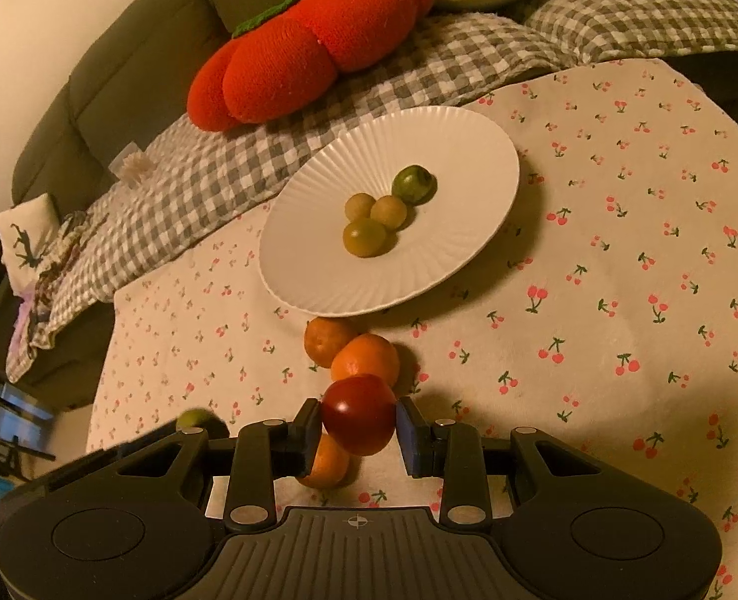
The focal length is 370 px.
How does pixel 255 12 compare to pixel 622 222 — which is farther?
pixel 255 12

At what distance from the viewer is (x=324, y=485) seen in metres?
0.195

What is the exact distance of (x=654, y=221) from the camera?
0.187 m

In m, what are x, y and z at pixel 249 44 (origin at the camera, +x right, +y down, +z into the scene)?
(-0.132, -0.291, 0.331)

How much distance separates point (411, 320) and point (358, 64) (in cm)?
28.6

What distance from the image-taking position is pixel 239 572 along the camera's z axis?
0.132 ft

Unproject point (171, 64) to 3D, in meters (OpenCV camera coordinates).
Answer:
(-0.492, -0.605, 0.703)

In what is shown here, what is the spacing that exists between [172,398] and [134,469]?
0.985 feet

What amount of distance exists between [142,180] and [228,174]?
1.043ft

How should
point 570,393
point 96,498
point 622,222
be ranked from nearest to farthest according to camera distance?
1. point 96,498
2. point 570,393
3. point 622,222

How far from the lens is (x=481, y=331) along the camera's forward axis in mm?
212

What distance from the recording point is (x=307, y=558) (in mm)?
45

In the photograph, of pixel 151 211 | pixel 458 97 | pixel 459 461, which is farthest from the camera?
pixel 151 211

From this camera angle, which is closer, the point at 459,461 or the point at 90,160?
the point at 459,461

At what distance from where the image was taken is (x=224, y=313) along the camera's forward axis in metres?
0.345

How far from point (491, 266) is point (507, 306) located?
0.107ft

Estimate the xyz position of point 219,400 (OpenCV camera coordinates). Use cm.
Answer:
(-12.6, 8.5, 28.8)

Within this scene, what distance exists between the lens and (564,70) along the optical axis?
0.930ft

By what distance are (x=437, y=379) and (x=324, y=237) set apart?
157 millimetres

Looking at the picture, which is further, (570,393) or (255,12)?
(255,12)

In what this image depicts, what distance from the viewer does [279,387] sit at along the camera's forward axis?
0.866 ft

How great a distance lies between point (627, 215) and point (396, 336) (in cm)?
18.0

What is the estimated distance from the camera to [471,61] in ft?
1.051
